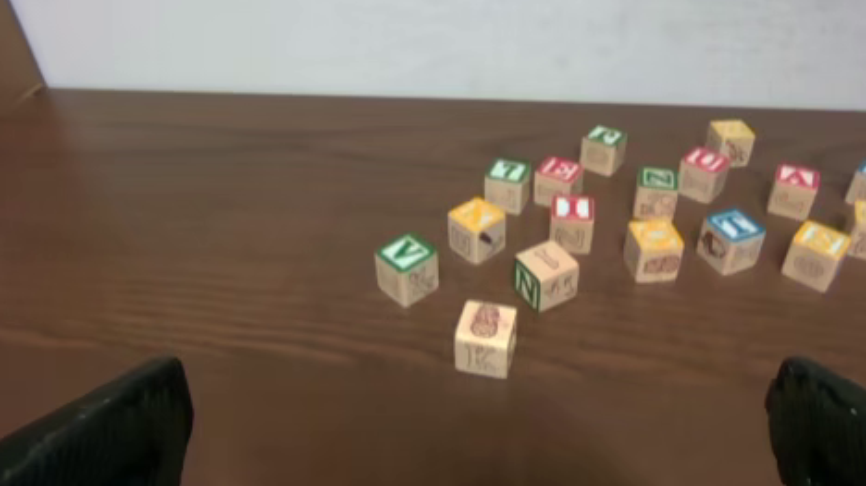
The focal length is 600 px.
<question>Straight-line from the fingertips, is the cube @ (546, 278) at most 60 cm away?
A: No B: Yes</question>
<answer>B</answer>
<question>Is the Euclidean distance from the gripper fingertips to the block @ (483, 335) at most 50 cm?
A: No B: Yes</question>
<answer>B</answer>
